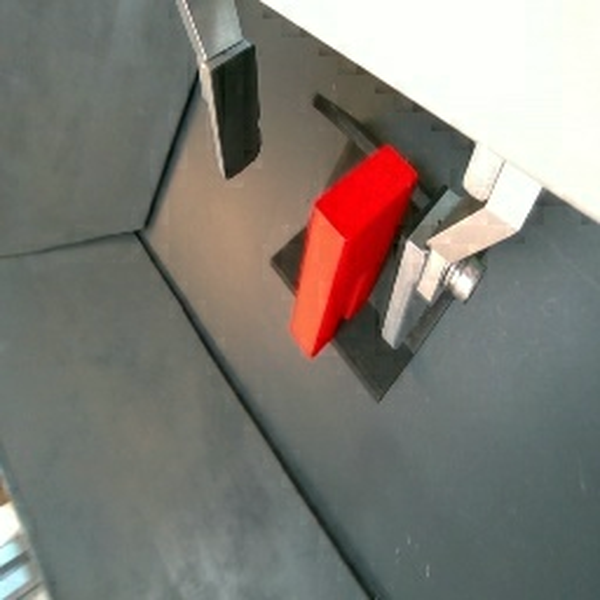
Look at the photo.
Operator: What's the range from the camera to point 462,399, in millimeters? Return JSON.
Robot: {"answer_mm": 267}
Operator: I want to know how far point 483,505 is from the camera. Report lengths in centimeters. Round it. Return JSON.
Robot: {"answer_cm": 27}
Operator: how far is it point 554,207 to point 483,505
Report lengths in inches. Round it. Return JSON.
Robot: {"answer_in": 6}
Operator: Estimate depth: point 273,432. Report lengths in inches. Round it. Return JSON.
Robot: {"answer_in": 14}
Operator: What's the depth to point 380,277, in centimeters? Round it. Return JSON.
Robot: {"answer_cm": 28}
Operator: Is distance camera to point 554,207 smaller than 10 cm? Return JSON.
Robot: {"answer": false}
